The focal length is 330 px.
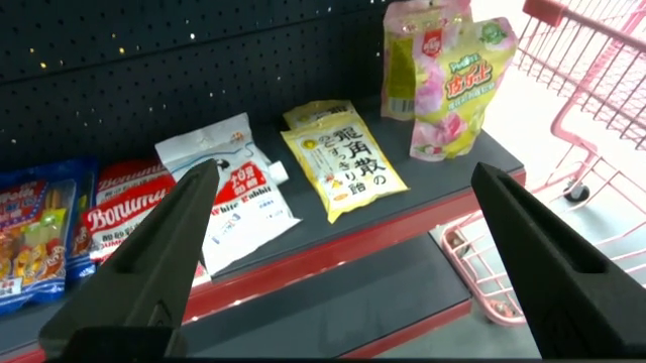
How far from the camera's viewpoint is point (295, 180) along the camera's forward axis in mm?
506

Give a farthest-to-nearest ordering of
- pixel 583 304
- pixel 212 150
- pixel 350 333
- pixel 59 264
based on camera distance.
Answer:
pixel 350 333 > pixel 212 150 > pixel 59 264 > pixel 583 304

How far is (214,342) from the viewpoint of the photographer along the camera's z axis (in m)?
0.723

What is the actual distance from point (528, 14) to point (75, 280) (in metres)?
0.714

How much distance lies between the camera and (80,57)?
1.422 ft

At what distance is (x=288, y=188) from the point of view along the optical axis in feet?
1.635

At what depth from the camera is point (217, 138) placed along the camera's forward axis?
502 millimetres

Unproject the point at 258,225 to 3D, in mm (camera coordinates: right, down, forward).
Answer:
(-83, 49, 436)

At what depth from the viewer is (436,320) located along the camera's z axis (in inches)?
30.53

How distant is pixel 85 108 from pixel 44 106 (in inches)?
1.80

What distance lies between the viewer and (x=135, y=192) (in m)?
0.448

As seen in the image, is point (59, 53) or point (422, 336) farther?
point (422, 336)

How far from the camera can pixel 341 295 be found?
782 mm

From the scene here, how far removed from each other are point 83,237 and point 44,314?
9.9 centimetres

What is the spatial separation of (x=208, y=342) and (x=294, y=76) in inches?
23.17

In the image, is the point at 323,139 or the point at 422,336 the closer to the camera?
the point at 323,139

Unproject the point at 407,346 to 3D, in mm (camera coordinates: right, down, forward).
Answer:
(204, 380, 793)

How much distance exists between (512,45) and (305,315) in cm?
65.1

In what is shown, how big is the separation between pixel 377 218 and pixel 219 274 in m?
0.223

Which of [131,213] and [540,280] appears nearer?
[540,280]

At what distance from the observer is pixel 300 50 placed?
546 millimetres

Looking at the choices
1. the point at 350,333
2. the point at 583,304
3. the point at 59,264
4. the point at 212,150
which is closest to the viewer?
the point at 583,304

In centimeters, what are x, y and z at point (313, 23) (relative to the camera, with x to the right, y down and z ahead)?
(-1.4, -26.2, 52.2)
